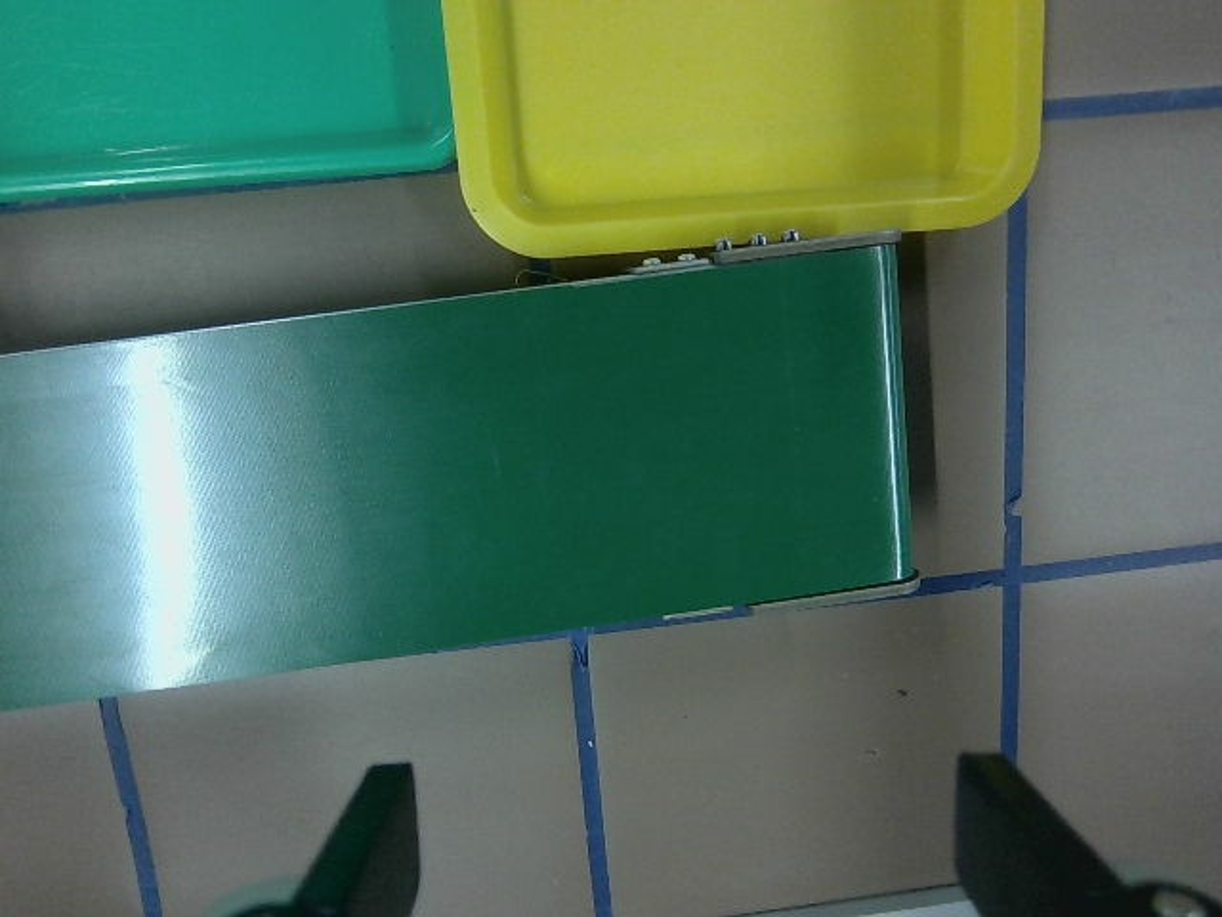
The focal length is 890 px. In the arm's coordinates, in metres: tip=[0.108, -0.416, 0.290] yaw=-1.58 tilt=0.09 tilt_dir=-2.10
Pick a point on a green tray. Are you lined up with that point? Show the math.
Green tray: pixel (451, 472)
Spot straight below the gripper: (604, 511)
Error right in the image: about -0.064 m
Error up in the image: about 0.019 m
Image right, in the arm's axes = (cos(yaw), sin(yaw)) = (cos(-1.58), sin(-1.58)) = (-0.009, -1.000)
Image up, in the arm's axes = (-sin(yaw), cos(yaw)) = (1.000, -0.009)
Move = error right * image right + error up * image up = -0.064 * (-0.009, -1.000) + 0.019 * (1.000, -0.009) = (0.020, 0.064) m
New position = tip + move = (0.108, -0.416) + (0.020, 0.064) = (0.128, -0.352) m
Distance to move = sqrt(0.020^2 + 0.064^2) = 0.067 m
Lined up (within 0.02 m)? 0.067 >= 0.02, so no
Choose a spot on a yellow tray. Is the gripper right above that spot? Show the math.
Yellow tray: pixel (625, 125)
Spot straight below the gripper: (604, 511)
Error right in the image: about 0.018 m
Error up in the image: about 0.173 m
Image right, in the arm's axes = (cos(yaw), sin(yaw)) = (cos(-1.58), sin(-1.58)) = (-0.009, -1.000)
Image up, in the arm's axes = (-sin(yaw), cos(yaw)) = (1.000, -0.009)
Move = error right * image right + error up * image up = 0.018 * (-0.009, -1.000) + 0.173 * (1.000, -0.009) = (0.173, -0.020) m
New position = tip + move = (0.108, -0.416) + (0.173, -0.020) = (0.281, -0.436) m
Distance to move = sqrt(0.173^2 + (-0.020)^2) = 0.174 m
Lined up (within 0.02 m)? 0.174 >= 0.02, so no
